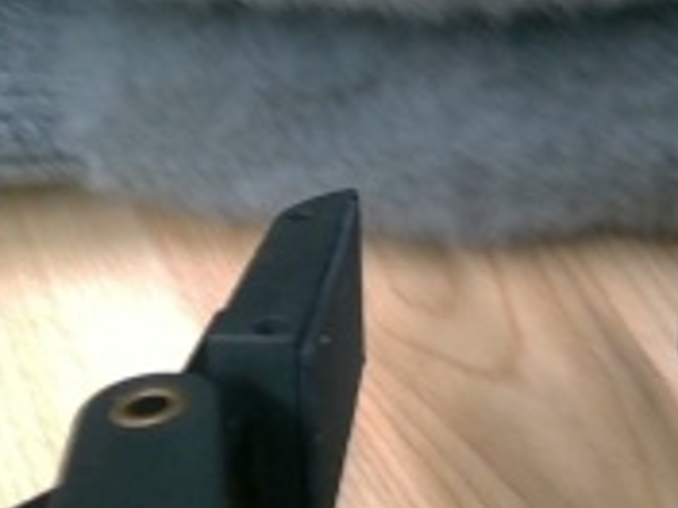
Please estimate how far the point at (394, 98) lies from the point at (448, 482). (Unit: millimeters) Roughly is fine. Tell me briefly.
Around 56 mm.

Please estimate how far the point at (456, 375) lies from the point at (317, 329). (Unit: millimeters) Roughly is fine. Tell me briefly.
Around 54 mm.

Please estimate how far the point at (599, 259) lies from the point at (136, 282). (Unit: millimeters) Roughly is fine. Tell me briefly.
Around 74 mm.

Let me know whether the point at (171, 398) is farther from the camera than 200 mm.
no

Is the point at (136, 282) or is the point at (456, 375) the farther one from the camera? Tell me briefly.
The farther one is the point at (136, 282).

